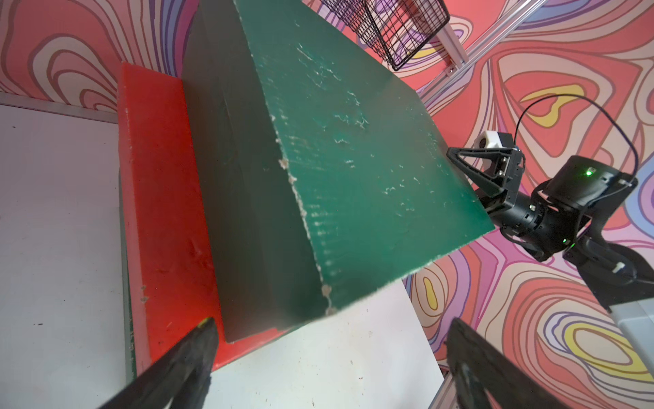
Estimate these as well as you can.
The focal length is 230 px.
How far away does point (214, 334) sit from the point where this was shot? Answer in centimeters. 9.3cm
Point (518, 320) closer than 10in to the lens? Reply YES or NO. NO
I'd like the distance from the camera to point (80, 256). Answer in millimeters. 299mm
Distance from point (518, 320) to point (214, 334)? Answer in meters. 0.748m
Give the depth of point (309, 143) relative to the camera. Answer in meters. 0.123m
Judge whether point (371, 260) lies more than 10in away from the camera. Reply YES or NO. NO
